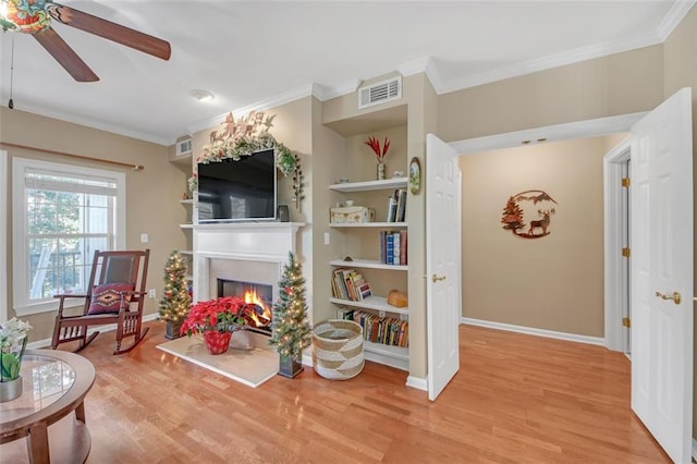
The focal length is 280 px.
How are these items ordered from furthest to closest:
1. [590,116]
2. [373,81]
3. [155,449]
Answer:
[373,81] > [590,116] > [155,449]

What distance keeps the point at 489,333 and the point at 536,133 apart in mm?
2403

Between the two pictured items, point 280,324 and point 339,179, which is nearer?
point 280,324

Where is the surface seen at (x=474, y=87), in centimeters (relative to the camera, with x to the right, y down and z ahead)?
(108, -124, 245)

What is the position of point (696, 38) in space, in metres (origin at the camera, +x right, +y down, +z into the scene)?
(1.94, -1.08, 1.58)

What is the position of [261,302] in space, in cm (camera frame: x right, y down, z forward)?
(-96, 78, 317)

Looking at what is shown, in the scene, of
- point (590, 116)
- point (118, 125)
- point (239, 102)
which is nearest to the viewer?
point (590, 116)

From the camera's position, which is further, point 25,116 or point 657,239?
point 25,116

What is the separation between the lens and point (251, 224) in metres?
2.90

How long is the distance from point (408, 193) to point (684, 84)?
1.73m

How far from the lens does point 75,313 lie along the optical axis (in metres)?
3.41

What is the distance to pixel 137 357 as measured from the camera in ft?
9.16

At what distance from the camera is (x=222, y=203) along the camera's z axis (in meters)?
3.14

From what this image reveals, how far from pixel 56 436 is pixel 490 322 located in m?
4.11

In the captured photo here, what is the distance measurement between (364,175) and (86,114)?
3.29m

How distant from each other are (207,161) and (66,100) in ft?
4.77

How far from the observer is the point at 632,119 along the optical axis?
196 cm

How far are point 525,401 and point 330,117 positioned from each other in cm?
286

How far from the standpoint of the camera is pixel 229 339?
2.87 metres

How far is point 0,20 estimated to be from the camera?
4.37ft

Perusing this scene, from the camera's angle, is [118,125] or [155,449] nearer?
[155,449]

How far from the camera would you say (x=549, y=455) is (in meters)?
1.60

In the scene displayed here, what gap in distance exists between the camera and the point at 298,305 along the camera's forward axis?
2500mm
